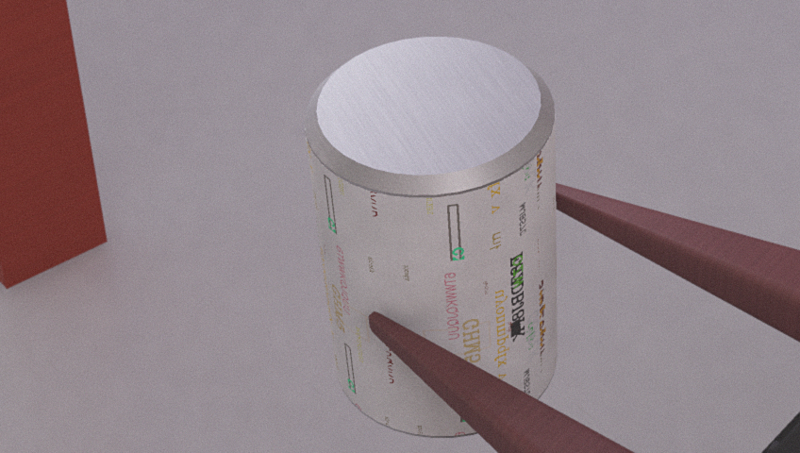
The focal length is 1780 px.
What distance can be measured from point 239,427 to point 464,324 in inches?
67.24

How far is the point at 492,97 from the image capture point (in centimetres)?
52.1

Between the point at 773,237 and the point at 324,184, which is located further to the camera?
the point at 773,237

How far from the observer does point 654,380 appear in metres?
2.258

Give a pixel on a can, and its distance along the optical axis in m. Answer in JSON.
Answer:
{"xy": [436, 220], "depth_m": 0.503}

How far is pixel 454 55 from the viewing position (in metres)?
0.538

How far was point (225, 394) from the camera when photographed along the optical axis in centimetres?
225.5

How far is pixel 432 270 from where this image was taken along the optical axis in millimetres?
516

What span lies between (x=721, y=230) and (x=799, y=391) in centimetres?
175.7

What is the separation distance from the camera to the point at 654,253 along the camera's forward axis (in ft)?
1.799

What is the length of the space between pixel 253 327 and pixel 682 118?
0.757 m

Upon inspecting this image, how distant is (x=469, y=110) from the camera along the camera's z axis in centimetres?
51.7

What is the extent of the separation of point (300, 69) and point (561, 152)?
45.0 centimetres

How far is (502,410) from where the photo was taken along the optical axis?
0.494 m

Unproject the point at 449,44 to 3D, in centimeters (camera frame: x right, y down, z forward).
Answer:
(1.5, -5.5, 54.2)

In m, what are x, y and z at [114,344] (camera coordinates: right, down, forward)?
(-0.374, 0.155, 2.326)

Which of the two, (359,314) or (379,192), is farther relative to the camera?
(359,314)

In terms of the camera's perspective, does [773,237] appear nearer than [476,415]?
No
